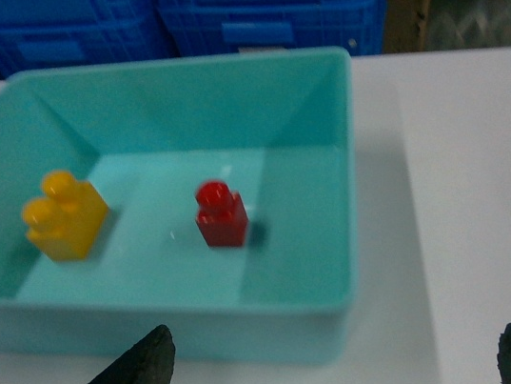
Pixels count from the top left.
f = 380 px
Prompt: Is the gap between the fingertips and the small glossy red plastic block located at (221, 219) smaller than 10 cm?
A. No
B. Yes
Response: A

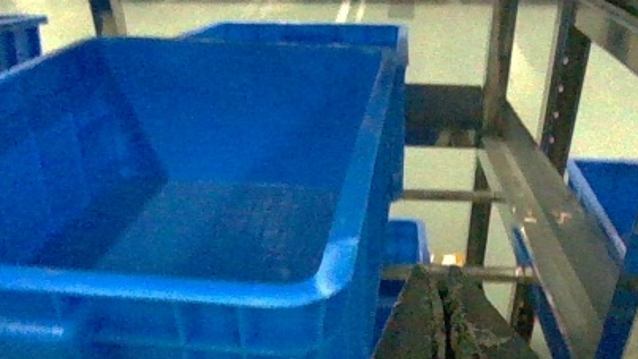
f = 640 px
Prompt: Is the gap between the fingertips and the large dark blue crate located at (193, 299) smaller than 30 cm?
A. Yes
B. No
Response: A

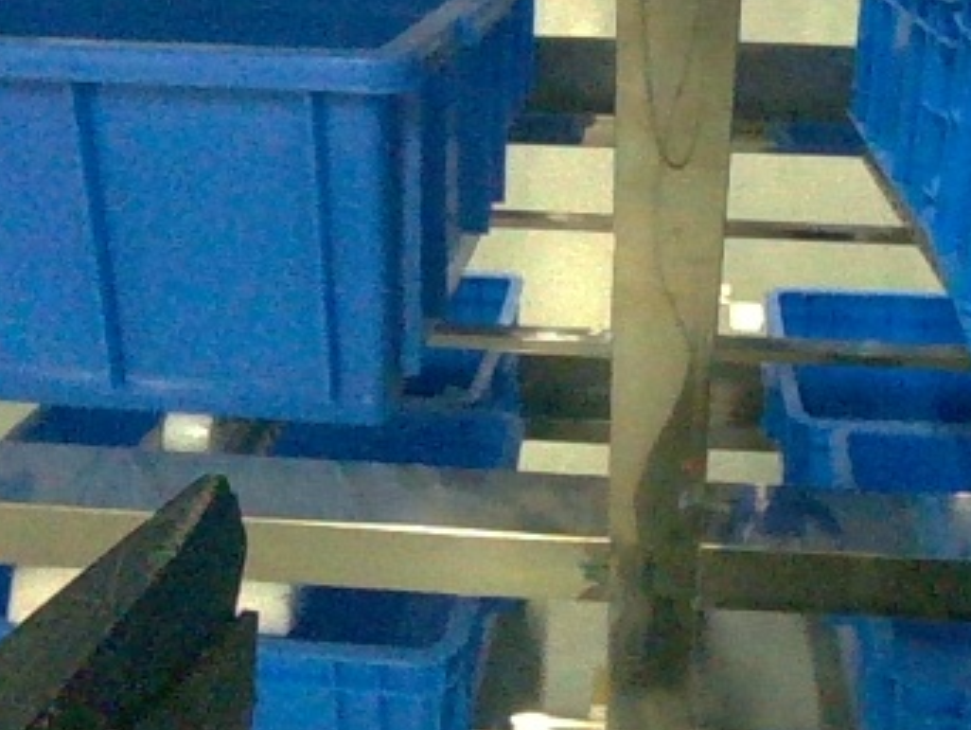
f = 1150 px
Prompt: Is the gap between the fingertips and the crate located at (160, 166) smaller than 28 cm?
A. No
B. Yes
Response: A

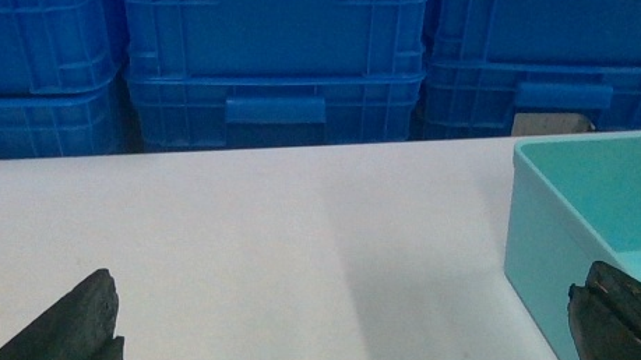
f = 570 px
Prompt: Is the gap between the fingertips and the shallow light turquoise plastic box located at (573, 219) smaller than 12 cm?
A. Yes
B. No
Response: B

